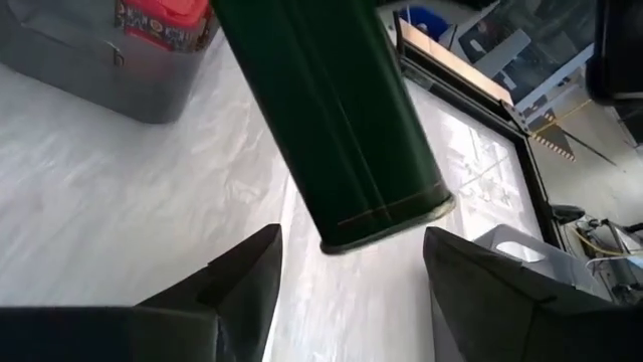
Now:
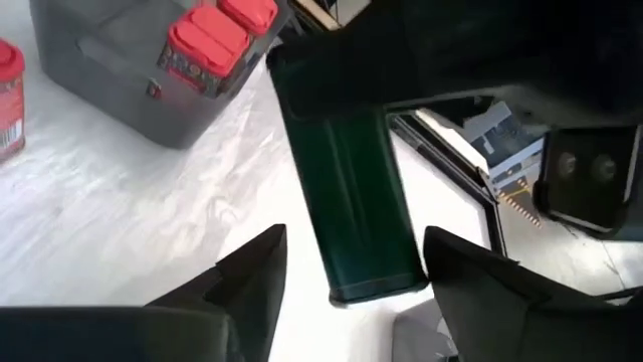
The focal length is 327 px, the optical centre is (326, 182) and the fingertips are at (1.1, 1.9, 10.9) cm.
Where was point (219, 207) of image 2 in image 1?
[232, 186]
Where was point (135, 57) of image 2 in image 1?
[86, 20]
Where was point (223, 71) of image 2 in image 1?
[189, 21]
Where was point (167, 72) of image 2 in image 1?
[126, 34]
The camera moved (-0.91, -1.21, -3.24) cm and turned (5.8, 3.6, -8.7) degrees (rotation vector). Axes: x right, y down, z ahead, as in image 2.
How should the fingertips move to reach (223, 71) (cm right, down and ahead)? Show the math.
In image 1: (189, 21)
Lens distortion: small
Without the rotation = (189, 21) rotated by (-5.8, -3.6, 8.7) degrees = (195, 37)
Shift in y = 37 - 71 = -34 px
Pixels from centre = 37 - 182 = -145 px
Depth = (focal length * move down - pixels from centre * move ahead) / shift = (327 * (-1.21) - (-145) * (-3.24)) / (-34) = (-395.67 - 469.8) / (-34) = -865.47 / (-34) = 25.5 cm
Right of the camera = (x - centre x) * depth / focal length = (223 - 326) * 25.5 / 327 = -8.0 cm
Down from the camera = (y - centre y) * depth / focal length = (71 - 182) * 25.5 / 327 = -8.7 cm
Offset = (right, down, depth) - fingertips = (-8.0, -8.7, 25.5) - (1.1, 1.9, 10.9) = (-9.1, -10.6, 14.6) cm
Between the fingers? no
